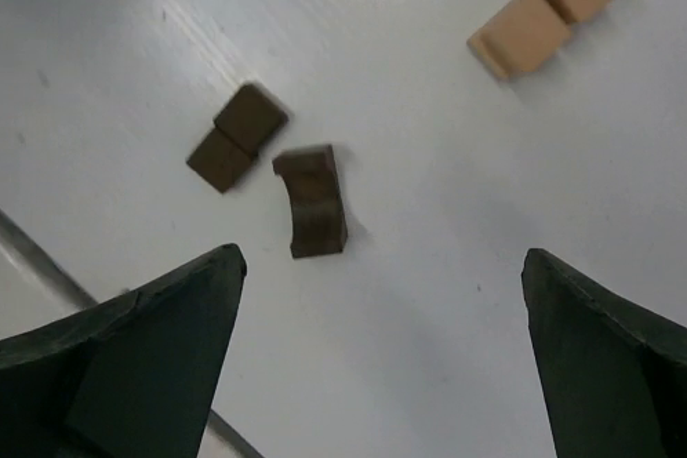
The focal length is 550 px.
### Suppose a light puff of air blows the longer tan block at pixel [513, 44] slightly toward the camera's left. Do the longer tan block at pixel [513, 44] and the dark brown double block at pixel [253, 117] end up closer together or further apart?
closer together

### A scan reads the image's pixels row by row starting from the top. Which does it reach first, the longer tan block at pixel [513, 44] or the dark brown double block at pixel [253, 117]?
the longer tan block

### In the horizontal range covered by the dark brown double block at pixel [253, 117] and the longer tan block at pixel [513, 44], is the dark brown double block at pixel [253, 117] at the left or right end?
left

